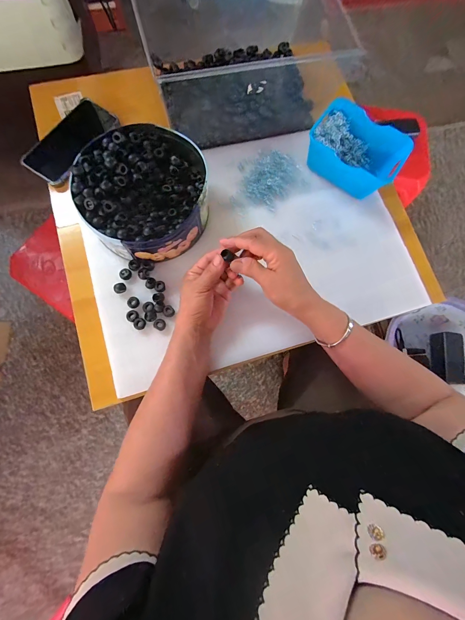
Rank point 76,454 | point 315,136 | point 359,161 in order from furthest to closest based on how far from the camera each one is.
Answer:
point 76,454 → point 359,161 → point 315,136

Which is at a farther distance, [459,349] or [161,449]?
[459,349]

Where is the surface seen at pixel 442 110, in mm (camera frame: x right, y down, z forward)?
(927, -876, 1196)

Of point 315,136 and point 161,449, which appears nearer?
point 161,449

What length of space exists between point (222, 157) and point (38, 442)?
0.946 metres

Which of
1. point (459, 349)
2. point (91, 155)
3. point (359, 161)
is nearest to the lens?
point (91, 155)

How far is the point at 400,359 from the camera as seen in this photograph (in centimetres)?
35.4

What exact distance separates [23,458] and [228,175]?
985mm

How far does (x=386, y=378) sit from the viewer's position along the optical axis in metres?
0.343

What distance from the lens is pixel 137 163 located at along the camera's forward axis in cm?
40.9

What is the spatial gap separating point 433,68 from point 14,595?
2.302 m

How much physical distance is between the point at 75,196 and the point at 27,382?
2.530 ft

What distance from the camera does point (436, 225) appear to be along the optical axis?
3.402 feet

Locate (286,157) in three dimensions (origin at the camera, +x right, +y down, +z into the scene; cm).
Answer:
(9.6, -27.4, 48.6)

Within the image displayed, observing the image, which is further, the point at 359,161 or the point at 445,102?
the point at 445,102

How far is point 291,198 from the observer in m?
0.476

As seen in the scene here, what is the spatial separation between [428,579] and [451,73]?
63.20 inches

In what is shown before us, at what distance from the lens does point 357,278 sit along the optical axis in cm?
46.9

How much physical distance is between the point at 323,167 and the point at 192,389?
16.52 inches

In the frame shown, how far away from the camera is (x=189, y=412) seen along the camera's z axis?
356mm

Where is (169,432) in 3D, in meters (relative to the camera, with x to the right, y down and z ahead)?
(-0.077, 0.149, 0.332)

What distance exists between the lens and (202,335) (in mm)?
398

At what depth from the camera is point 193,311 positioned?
37.1 cm
